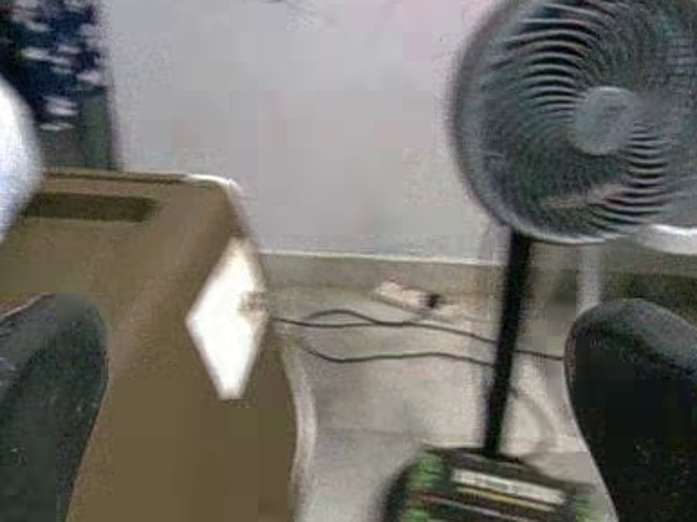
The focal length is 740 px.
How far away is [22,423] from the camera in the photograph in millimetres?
68

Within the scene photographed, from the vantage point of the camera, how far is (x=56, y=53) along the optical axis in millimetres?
960

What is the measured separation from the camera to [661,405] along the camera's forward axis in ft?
0.27

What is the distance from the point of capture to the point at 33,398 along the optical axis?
7.1 cm

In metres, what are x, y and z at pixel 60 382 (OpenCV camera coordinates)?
(-0.032, 0.014, 0.080)

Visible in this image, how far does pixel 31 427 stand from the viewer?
0.231 ft

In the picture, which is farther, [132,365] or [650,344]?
[132,365]

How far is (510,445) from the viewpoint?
1232 mm

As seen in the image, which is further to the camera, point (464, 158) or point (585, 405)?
point (464, 158)

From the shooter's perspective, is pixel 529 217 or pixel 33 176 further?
pixel 529 217

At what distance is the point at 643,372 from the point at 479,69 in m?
0.63

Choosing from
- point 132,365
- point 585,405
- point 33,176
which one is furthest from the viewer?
point 33,176

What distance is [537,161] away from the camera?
0.73m

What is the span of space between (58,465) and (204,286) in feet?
0.99

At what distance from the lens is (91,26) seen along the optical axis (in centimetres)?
115.7

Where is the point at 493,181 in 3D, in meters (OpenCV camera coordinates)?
(0.140, -0.076, 0.726)

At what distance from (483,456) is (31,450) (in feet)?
3.30

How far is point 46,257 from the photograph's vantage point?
388 millimetres

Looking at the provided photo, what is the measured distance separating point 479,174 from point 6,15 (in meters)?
0.62

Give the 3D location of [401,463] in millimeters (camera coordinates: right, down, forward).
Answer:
(85, 327, 1179)

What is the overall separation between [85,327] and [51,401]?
0.01 m

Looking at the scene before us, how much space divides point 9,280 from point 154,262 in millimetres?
79

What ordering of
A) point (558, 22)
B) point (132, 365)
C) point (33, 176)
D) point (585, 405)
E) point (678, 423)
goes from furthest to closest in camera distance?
1. point (558, 22)
2. point (33, 176)
3. point (132, 365)
4. point (585, 405)
5. point (678, 423)
